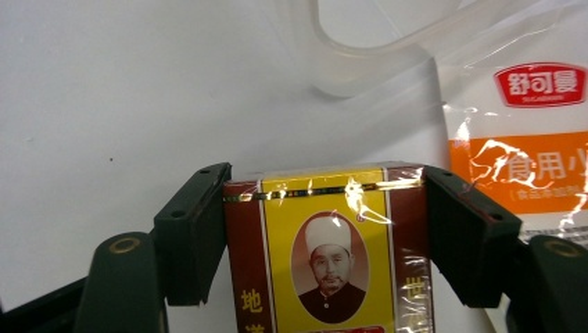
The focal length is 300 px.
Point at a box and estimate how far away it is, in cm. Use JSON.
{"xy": [327, 239], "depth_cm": 8.3}
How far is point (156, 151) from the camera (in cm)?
15.0
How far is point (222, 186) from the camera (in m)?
0.085
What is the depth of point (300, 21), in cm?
16.6
